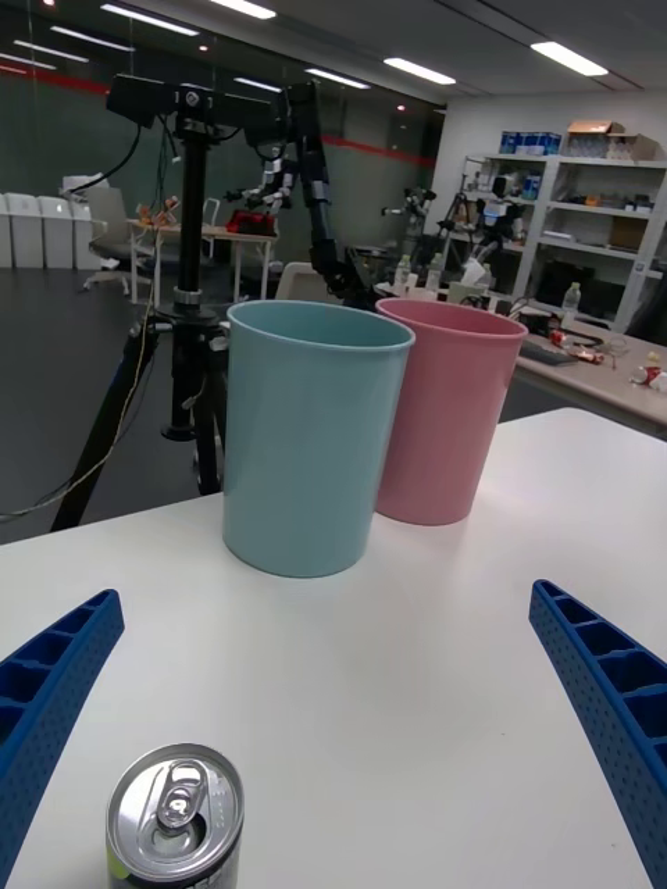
Work out how far the bins at (317,435) is from the can at (177,832). 11.1 inches
Say which is more distant from the camera: the bins or the can. The bins
Does the bins stretch wider than 4.1 inches? (Y/N) Y
What's the overall length of the bins? 10.6 inches
